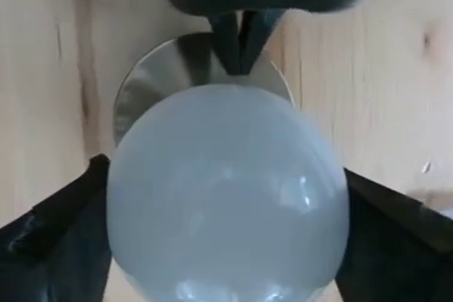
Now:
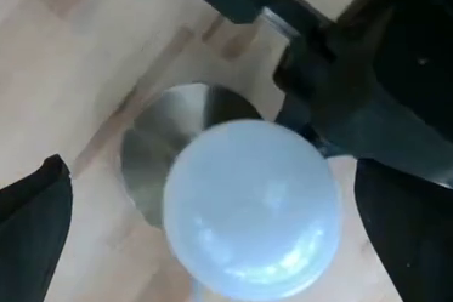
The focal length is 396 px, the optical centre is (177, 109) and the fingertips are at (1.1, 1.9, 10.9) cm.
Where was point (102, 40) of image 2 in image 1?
[20, 68]
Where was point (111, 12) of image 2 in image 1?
[5, 38]
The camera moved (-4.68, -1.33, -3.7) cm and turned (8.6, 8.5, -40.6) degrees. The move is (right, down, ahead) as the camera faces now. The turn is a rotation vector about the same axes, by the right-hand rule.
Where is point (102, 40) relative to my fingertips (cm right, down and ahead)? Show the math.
Match in image 1: (20, 68)
Lens distortion: small
With the camera's turn undone = (20, 68) rotated by (-8.6, -8.5, 40.6) degrees = (6, 6)
Parallax in x = 6 − 102 = -96 px
Pixels from centre = 6 − 177 = -171 px
Depth = (focal length × move right − pixels from centre × move ahead) ÷ parallax = (396 × (-4.68) − (-171) × (-3.7)) ÷ (-96) = (-1853.28 − 632.7) ÷ (-96) = -2485.98 ÷ (-96) = 25.9 cm
Right of the camera = (x − centre x) × depth ÷ focal length = (102 − 177) × 25.9 ÷ 396 = -4.9 cm
Down from the camera = (y − centre y) × depth ÷ focal length = (40 − 109) × 25.9 ÷ 396 = -4.5 cm
From the fingertips = (right, down, depth) − fingertips = (-4.9, -4.5, 25.9) − (1.1, 1.9, 10.9) = (-6.0, -6.4, 15.0) cm
Between the fingers? no
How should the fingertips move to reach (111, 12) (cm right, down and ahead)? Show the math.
Match in image 1: (5, 38)
Lens distortion: small
With the camera's turn undone = (5, 38) rotated by (-8.6, -8.5, 40.6) degrees = (16, -26)
Parallax in x = 16 − 111 = -95 px
Pixels from centre = 16 − 177 = -161 px
Depth = (focal length × move right − pixels from centre × move ahead) ÷ parallax = (396 × (-4.68) − (-161) × (-3.7)) ÷ (-95) = (-1853.28 − 595.7) ÷ (-95) = -2448.98 ÷ (-95) = 25.8 cm
Right of the camera = (x − centre x) × depth ÷ focal length = (111 − 177) × 25.8 ÷ 396 = -4.3 cm
Down from the camera = (y − centre y) × depth ÷ focal length = (12 − 109) × 25.8 ÷ 396 = -6.3 cm
From the fingertips = (right, down, depth) − fingertips = (-4.3, -6.3, 25.8) − (1.1, 1.9, 10.9) = (-5.4, -8.2, 14.9) cm
Between the fingers? no
